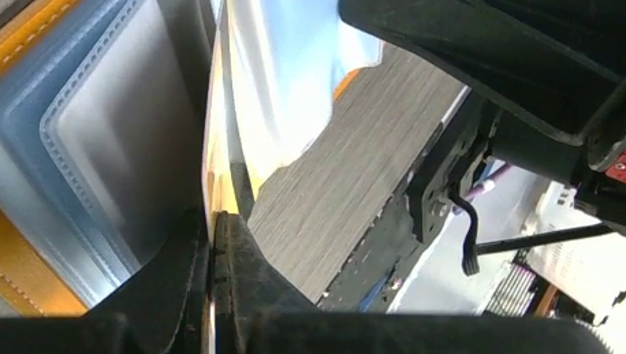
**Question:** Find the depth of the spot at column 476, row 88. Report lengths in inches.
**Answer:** 7.3

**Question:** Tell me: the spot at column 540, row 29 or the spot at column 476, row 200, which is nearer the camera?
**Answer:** spot at column 540, row 29

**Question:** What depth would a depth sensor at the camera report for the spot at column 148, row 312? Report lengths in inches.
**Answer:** 3.1

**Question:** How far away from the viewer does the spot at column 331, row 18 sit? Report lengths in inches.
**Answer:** 7.1

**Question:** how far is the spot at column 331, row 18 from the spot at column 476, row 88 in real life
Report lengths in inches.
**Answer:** 1.9

